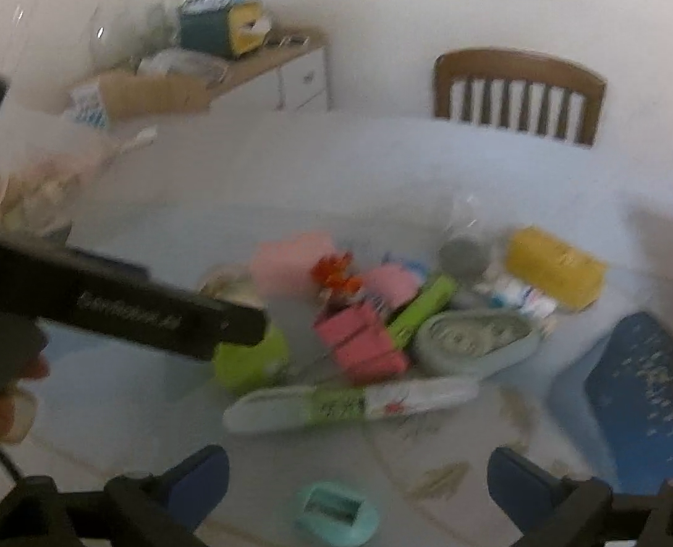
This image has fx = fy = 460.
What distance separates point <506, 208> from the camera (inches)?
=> 18.2 inches
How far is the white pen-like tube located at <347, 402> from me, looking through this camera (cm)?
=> 26.5 centimetres
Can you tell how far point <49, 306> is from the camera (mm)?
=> 128 millimetres
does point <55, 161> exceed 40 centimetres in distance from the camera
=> yes
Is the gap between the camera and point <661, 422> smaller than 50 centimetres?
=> yes
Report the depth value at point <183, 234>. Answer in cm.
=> 47.4 centimetres
